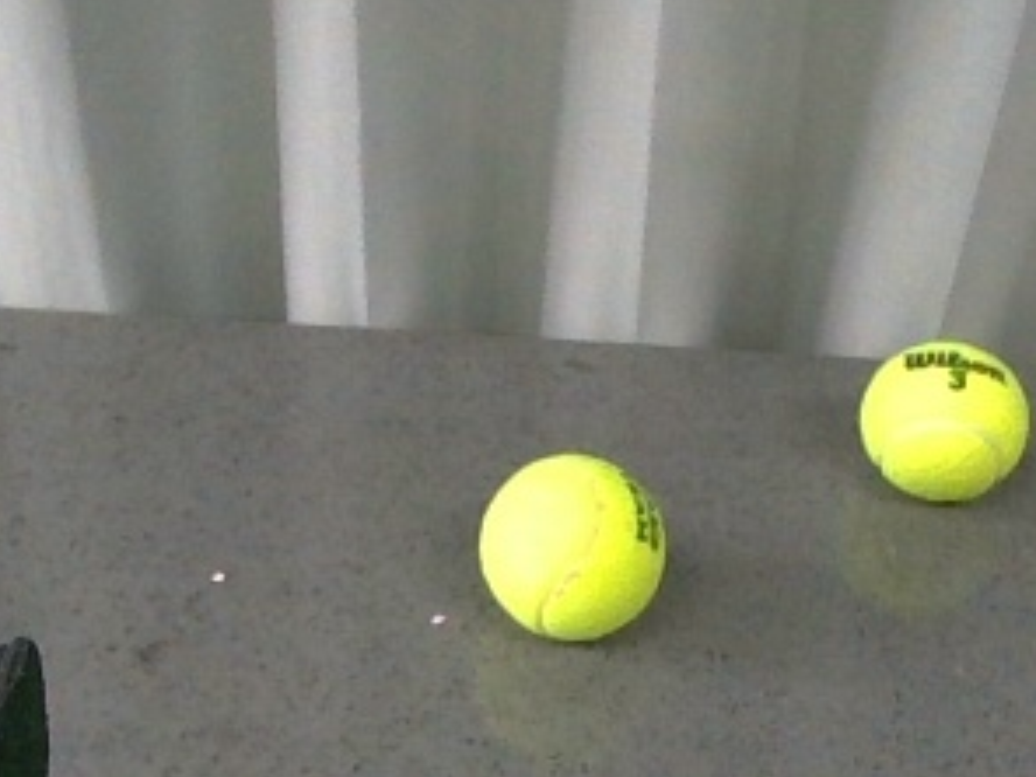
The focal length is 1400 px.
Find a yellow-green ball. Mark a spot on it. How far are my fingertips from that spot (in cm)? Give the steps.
Where the fingertips would meet: at (600, 702), depth ~ 10.2 cm
Yellow-green ball: at (943, 407), depth ~ 57.4 cm
Ahead = object depth - fingertip depth = 57.4 - 10.2 = 47.2 cm
Right of the fingertips ~ 18.3 cm
Down from the fingertips ~ -2.2 cm
Straight-line distance = sqrt(ahead**2 + right**2 + down**2) = sqrt(47.2**2 + 18.3**2 + (-2.2)**2) = 50.7 cm
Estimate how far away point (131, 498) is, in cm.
57.3
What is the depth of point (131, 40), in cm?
65.1
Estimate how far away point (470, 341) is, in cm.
70.8
